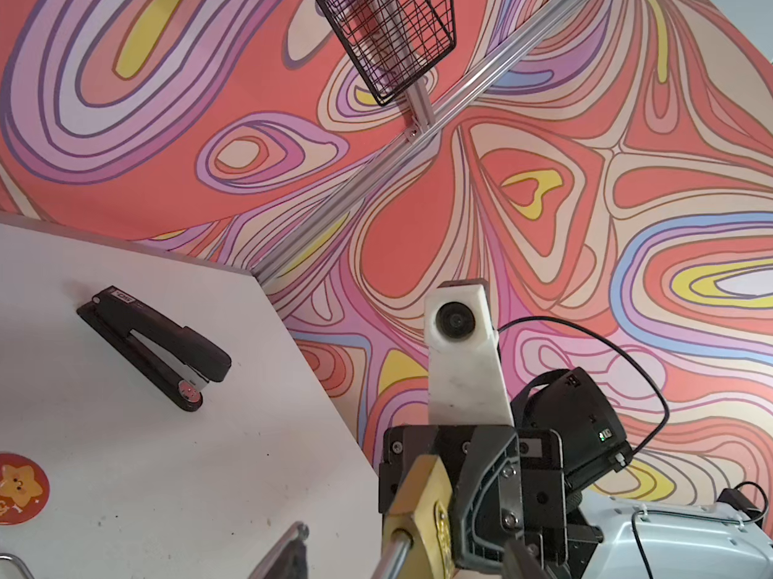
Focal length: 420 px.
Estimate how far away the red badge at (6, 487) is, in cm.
27.8
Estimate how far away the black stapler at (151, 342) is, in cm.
44.9
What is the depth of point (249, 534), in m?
0.45
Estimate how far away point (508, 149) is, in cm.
79.0
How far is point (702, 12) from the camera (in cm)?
72.1
